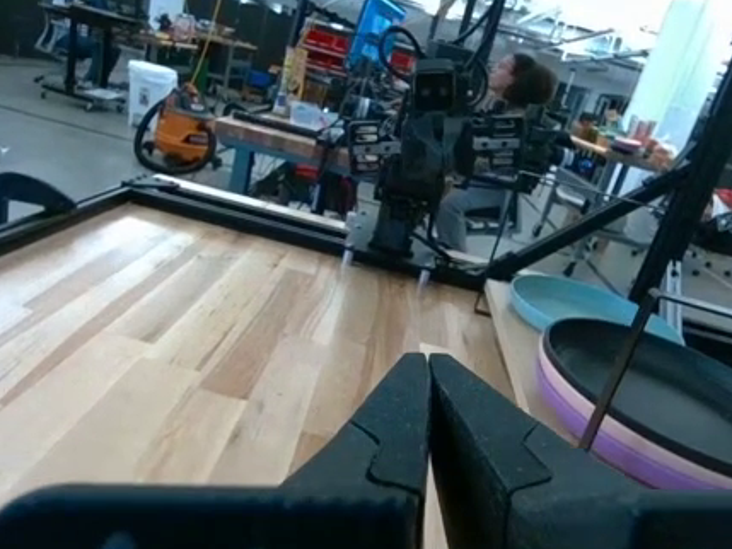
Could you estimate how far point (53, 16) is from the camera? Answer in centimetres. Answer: 435.7
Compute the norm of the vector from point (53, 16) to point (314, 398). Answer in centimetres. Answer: 505.1
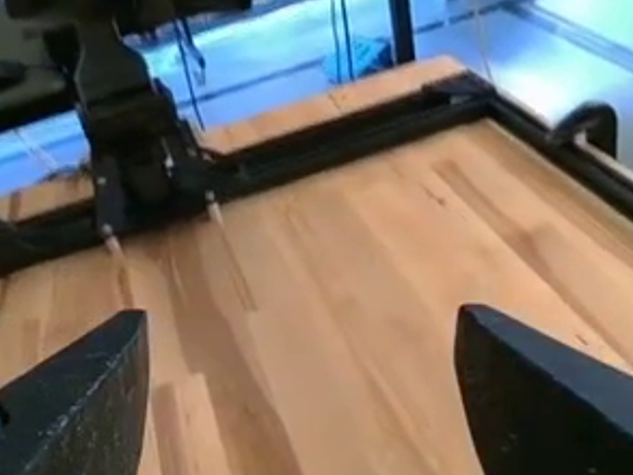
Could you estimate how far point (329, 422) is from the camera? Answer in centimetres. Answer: 47.5
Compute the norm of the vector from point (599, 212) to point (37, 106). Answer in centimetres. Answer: 69.6
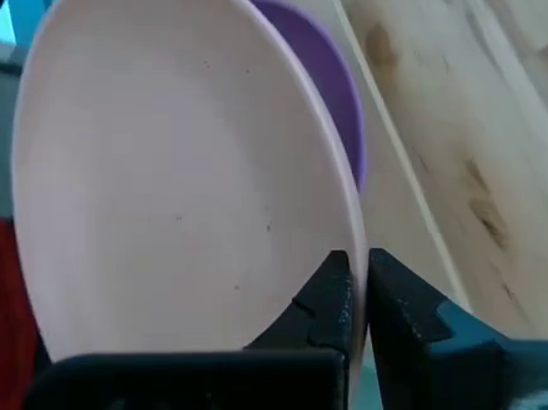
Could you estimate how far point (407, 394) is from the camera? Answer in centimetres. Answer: 6.5
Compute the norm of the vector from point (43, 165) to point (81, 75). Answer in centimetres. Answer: 4.9
